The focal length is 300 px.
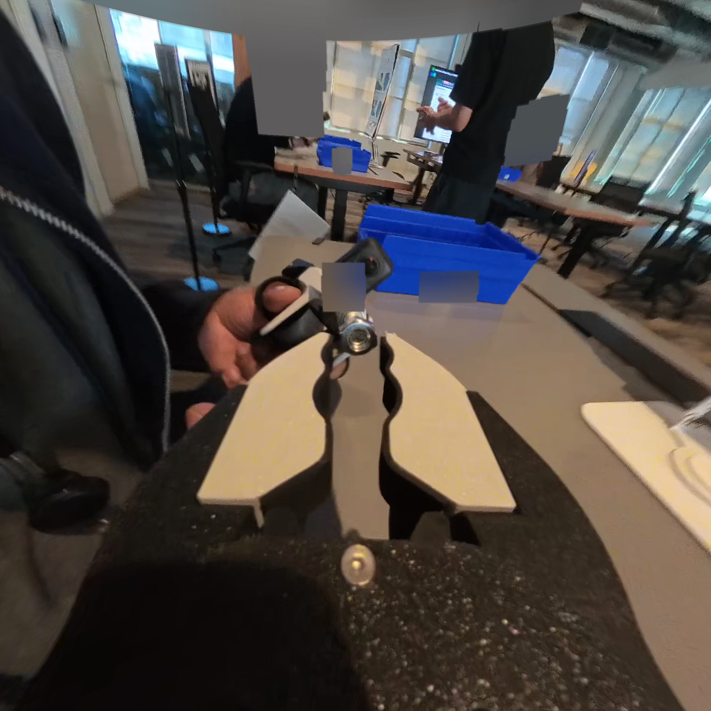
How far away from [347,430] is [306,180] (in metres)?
1.875

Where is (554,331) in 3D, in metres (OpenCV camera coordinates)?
(0.349, -0.042, 0.524)

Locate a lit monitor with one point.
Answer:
(440, 100)

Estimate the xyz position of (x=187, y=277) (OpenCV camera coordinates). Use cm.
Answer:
(-112.7, -52.4, 199.7)

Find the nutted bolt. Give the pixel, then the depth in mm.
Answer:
[356, 334], 139 mm

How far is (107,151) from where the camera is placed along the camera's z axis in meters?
2.729

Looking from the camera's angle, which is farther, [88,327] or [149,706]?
[88,327]

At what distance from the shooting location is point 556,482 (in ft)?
0.226

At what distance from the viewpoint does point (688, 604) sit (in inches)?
8.44

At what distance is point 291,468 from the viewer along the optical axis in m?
0.069

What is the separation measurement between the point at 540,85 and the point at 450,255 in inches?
51.79

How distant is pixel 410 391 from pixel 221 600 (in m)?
0.067

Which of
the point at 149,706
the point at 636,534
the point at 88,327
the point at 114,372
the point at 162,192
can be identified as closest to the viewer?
the point at 149,706

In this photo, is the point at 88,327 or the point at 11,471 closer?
the point at 11,471

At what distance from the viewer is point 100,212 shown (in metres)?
2.529

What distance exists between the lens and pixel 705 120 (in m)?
4.857

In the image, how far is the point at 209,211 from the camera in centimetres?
310.6

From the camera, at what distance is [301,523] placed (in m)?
0.215

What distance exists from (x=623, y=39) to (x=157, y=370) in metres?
8.157
